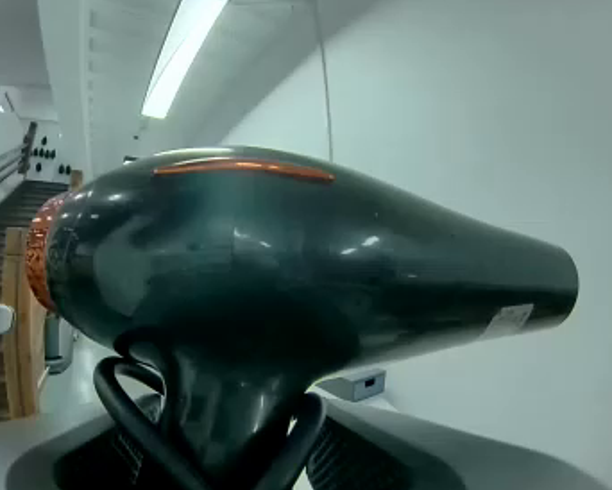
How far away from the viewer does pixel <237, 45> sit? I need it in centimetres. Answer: about 153.0 cm
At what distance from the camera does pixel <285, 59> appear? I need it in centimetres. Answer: about 136.8 cm
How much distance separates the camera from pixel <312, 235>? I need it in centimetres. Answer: about 7.3 cm
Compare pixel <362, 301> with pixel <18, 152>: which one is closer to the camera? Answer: pixel <362, 301>
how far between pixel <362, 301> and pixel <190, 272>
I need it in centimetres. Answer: about 4.9 cm
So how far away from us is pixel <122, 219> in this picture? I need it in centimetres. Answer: about 6.4 cm
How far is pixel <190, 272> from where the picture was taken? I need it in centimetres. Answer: about 6.5 cm
